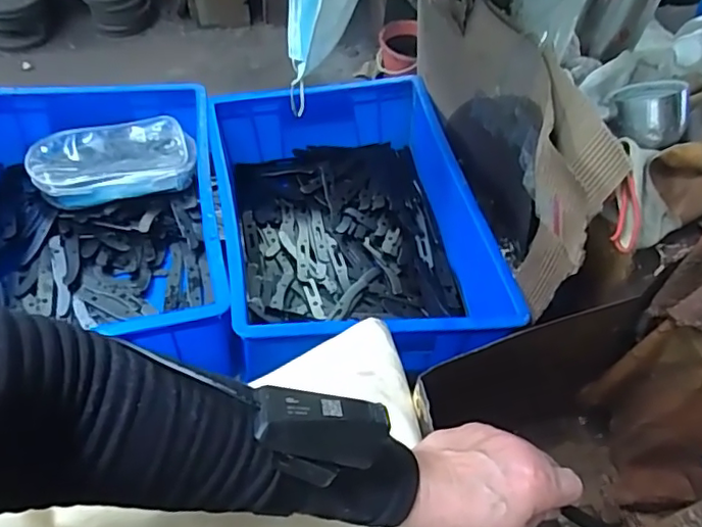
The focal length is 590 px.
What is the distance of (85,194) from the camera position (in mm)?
746

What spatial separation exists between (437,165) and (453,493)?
0.52 meters

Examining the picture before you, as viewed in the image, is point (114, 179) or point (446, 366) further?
point (114, 179)

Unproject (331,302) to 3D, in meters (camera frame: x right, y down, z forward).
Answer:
(-0.024, 0.048, 0.720)

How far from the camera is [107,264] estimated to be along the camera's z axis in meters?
0.75

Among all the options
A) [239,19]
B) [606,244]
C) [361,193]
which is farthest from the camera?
[239,19]

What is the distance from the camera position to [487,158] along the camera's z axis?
2.418 feet

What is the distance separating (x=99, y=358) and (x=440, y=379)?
0.900 ft

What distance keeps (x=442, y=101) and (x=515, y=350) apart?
424 millimetres

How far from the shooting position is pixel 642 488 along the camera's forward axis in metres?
0.57

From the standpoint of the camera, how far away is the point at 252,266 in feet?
2.48

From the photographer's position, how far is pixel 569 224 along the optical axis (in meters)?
0.52

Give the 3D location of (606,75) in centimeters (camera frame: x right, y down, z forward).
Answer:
(23.9, -17.6, 53.9)

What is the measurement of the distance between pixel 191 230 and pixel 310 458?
53.5cm

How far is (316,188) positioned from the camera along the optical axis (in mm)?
831

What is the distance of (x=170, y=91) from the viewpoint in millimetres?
812

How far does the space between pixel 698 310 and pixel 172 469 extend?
0.38 meters

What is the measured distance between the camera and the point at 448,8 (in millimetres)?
651

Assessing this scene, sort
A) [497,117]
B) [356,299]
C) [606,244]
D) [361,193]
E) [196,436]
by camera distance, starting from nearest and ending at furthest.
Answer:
[196,436] < [606,244] < [497,117] < [356,299] < [361,193]

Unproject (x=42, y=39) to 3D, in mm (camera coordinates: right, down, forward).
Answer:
(-1009, -733, 1953)

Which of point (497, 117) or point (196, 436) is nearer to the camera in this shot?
point (196, 436)

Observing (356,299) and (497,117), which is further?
(356,299)

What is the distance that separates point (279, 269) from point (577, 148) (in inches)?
15.70
